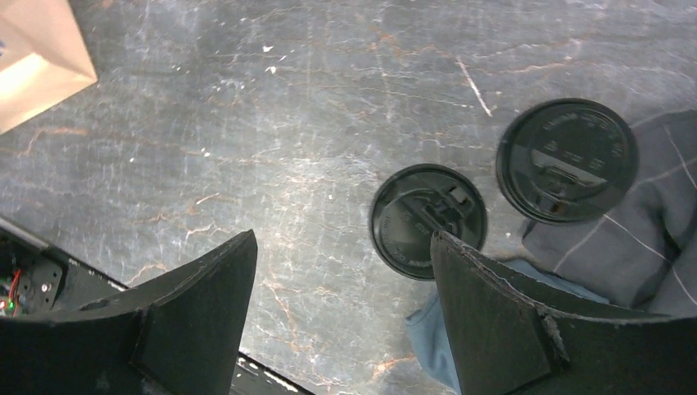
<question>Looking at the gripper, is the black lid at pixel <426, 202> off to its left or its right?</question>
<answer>Right.</answer>
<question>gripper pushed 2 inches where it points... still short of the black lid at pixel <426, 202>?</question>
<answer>Yes.</answer>
